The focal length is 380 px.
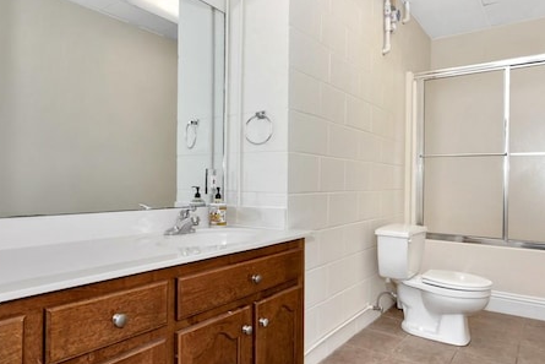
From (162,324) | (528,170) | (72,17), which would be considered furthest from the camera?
(528,170)

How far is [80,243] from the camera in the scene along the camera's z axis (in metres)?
1.40

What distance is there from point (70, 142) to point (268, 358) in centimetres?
113

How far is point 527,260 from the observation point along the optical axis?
2.78 metres

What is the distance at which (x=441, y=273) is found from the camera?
2.49 meters

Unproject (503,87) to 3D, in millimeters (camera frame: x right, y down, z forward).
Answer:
(1936, -787, 3026)

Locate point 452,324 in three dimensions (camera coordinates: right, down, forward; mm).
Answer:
(1139, 896, 2321)

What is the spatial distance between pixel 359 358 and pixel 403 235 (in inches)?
31.9

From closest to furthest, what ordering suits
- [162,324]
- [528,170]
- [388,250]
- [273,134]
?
[162,324], [273,134], [388,250], [528,170]

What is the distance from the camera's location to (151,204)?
1.74 metres

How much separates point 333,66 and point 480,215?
218 centimetres

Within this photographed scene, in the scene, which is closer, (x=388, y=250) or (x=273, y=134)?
(x=273, y=134)

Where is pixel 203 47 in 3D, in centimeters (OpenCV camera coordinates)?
(-35, -69, 195)

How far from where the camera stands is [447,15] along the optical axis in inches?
130

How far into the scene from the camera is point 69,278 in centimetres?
91

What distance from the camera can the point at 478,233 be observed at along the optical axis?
336 cm

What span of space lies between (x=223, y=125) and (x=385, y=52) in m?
1.50

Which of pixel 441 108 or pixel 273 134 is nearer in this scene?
pixel 273 134

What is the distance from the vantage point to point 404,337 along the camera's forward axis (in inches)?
95.1

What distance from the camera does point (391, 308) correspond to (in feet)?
9.73

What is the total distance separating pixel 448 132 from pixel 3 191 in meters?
3.52

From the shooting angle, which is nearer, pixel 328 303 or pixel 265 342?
pixel 265 342

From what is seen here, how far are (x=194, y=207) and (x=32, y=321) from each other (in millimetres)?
985
